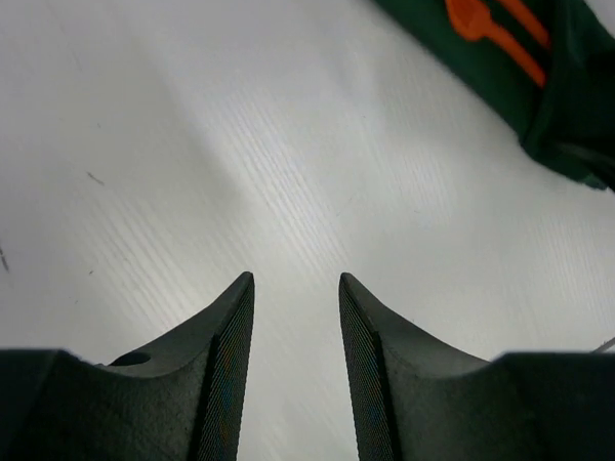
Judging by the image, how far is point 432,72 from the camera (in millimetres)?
258

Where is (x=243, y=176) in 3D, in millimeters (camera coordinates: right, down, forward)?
(-39, -32, 242)

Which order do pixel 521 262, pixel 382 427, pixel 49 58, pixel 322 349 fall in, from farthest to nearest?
pixel 521 262, pixel 322 349, pixel 49 58, pixel 382 427

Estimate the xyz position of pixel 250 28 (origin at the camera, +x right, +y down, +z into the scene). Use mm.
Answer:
(-31, -112, 221)

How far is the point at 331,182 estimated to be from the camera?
0.849 feet

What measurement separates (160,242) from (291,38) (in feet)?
0.461

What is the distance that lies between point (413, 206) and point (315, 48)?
122mm

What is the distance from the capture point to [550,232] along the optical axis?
0.321 metres

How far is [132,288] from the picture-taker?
0.791 ft

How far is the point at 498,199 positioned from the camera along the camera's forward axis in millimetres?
298

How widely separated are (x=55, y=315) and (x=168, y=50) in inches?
6.47

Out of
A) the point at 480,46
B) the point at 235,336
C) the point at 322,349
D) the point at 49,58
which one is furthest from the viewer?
the point at 322,349

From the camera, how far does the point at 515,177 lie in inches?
11.71

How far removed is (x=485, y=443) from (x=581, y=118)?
313 mm

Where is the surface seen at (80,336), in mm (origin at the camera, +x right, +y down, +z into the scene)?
(-137, 64, 240)

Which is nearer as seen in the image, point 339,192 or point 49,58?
point 49,58

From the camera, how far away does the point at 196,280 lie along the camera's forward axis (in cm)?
25.1

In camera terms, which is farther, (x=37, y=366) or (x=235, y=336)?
(x=235, y=336)

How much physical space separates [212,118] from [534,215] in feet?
0.822

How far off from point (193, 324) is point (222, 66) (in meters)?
0.171

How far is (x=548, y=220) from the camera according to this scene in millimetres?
318

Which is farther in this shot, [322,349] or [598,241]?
[598,241]

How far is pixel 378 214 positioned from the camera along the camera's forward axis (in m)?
0.274
